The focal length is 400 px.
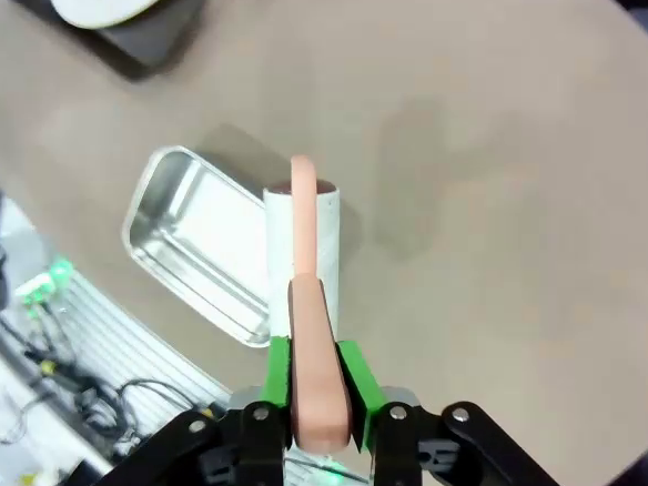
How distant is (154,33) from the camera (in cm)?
35.5

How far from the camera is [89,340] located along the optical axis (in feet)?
2.294

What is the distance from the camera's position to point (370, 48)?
1.065 feet

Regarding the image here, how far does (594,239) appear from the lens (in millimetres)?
322

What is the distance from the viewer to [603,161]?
30.2 centimetres

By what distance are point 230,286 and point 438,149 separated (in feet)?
0.812

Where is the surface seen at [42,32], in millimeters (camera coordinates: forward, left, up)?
(387, 373, 283)

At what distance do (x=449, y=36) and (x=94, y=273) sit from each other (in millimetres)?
485

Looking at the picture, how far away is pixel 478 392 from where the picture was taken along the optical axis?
1.273ft

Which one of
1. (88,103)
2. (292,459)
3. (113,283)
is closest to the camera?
(88,103)

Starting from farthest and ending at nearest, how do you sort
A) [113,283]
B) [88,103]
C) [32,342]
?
1. [32,342]
2. [113,283]
3. [88,103]

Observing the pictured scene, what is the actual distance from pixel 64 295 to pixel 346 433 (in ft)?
2.536

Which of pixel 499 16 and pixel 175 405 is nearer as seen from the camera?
pixel 499 16

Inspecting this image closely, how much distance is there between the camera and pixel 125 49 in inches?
14.40

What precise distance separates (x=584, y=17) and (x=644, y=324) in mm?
318

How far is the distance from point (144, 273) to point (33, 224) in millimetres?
214

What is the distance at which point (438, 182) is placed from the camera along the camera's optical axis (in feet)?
1.129

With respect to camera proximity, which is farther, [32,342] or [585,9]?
[32,342]

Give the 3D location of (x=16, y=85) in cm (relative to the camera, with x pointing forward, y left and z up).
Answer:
(41.7, 43.5, 22.7)

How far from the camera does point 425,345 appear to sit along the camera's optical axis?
388 millimetres

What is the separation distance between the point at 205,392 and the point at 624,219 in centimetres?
67.7

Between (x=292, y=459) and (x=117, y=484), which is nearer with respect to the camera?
(x=117, y=484)

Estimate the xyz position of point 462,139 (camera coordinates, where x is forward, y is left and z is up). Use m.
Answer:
(0.329, -0.120, 0.091)
